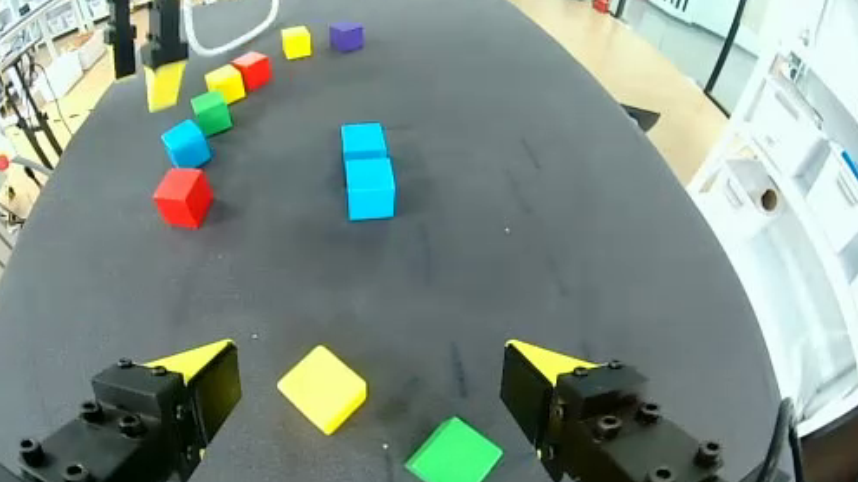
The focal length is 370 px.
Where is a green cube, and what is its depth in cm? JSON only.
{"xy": [455, 460], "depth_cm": 12.8}
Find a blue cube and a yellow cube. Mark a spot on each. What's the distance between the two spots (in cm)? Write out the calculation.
Blue cube: pixel (370, 179), depth ≈ 23.5 cm
Yellow cube: pixel (321, 385), depth ≈ 14.9 cm
Difference across the image ≈ 10.1 cm
Depth difference = 23.5 - 14.9 = 8.6 cm
Distance = √(difference across the image² + depth difference²) = √(10.1² + 8.6²) = 13.3 cm
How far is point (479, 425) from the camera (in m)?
0.164
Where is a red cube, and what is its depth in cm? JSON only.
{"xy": [182, 196], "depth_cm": 22.0}
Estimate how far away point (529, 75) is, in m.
0.395
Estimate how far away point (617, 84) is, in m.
2.029
